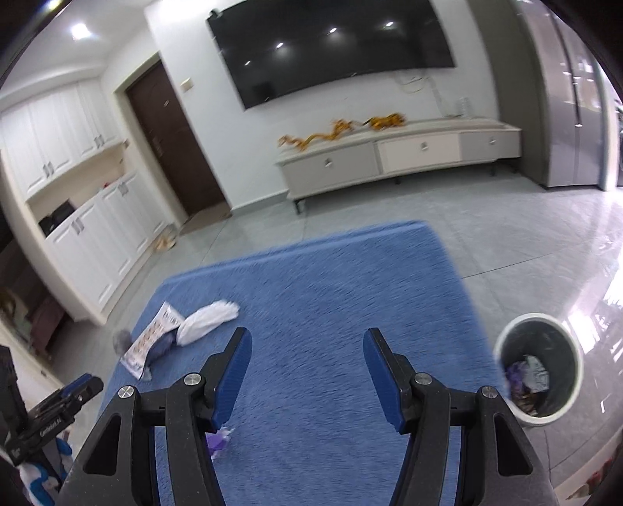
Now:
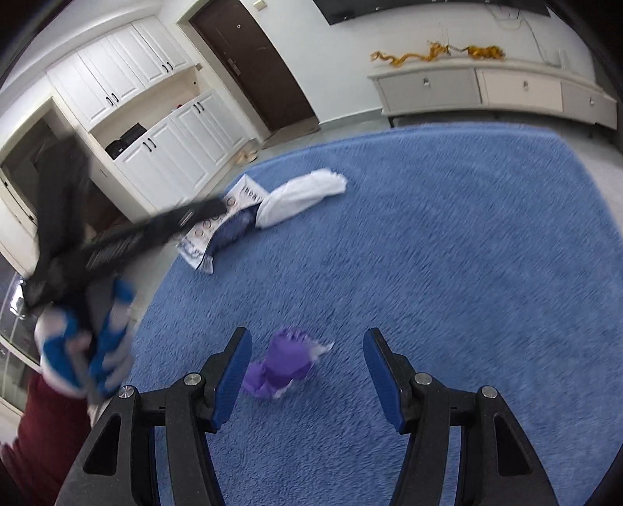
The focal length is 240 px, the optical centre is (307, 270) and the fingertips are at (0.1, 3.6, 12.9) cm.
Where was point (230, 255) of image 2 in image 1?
[162, 366]
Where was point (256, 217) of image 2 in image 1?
[177, 338]
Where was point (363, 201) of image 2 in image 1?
[250, 323]
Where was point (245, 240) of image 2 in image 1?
[172, 355]
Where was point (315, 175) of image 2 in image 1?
[215, 306]
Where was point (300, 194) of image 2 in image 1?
[205, 321]
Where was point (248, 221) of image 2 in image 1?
[171, 340]
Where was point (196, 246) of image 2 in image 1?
[136, 359]
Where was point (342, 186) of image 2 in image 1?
[234, 313]
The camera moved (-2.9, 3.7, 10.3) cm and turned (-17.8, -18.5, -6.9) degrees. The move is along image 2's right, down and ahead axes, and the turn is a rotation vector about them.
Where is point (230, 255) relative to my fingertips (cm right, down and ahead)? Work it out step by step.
Same point in image 1: (162, 366)
Lens distortion: too large to triangulate
Depth ~ 28.1 cm
Right of the camera ~ -9.4 cm
Down from the camera ~ -1.8 cm
From the fingertips = (right, down, depth) - fingertips = (-9.4, -1.8, 28.1) - (0.1, 3.6, 12.9) = (-9.5, -5.4, 15.2) cm
Is that point where the fingertips would close? no
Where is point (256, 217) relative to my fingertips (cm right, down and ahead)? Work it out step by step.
Same point in image 1: (177, 338)
Lens distortion: too large to triangulate
Depth ~ 27.4 cm
Right of the camera ~ -6.0 cm
Down from the camera ~ -6.3 cm
From the fingertips = (right, down, depth) - fingertips = (-6.0, -6.3, 27.4) - (0.1, 3.6, 12.9) = (-6.1, -9.9, 14.5) cm
Is that point where the fingertips would close? no
